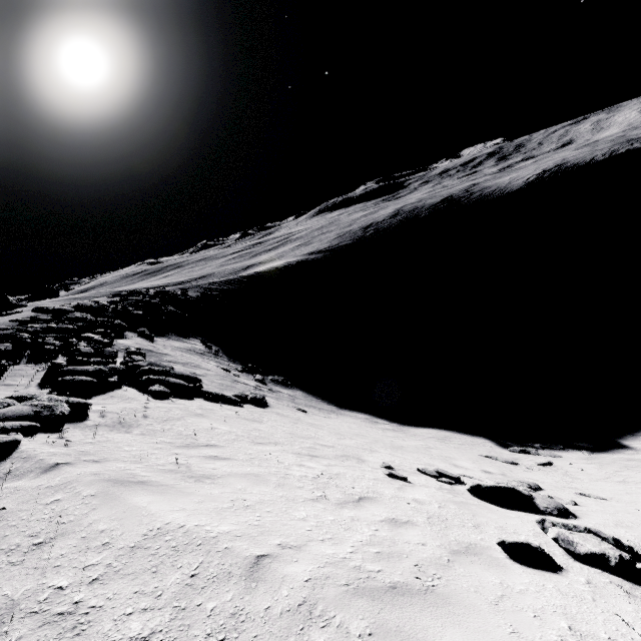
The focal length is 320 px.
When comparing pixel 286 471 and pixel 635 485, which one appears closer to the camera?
pixel 286 471

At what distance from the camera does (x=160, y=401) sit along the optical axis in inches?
458

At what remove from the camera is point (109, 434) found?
779 centimetres

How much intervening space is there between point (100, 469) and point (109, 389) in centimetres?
715

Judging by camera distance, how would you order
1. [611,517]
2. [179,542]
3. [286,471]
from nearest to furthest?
[179,542] < [286,471] < [611,517]

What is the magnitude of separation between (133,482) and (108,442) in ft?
8.30

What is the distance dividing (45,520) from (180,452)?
3.26 metres

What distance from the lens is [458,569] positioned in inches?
168

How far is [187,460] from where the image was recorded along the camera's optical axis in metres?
6.91

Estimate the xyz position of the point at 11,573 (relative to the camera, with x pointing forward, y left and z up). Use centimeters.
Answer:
(341, 329, -269)

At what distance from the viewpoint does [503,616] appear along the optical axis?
3365 mm

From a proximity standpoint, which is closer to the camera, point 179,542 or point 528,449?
point 179,542

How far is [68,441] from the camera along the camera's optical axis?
6.50m

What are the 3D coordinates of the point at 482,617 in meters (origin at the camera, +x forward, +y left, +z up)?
(3.29, -1.66, -3.04)

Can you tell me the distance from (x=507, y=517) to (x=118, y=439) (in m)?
9.20

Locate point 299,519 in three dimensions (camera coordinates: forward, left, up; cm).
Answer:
(498, 32, -309)

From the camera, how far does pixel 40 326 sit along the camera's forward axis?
670 inches

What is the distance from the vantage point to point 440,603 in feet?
11.1

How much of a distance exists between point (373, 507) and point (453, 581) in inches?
96.8

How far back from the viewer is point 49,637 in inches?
110

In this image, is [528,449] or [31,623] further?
[528,449]

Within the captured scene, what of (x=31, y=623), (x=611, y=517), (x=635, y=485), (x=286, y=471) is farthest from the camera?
(x=635, y=485)

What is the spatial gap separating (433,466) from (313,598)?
1100cm
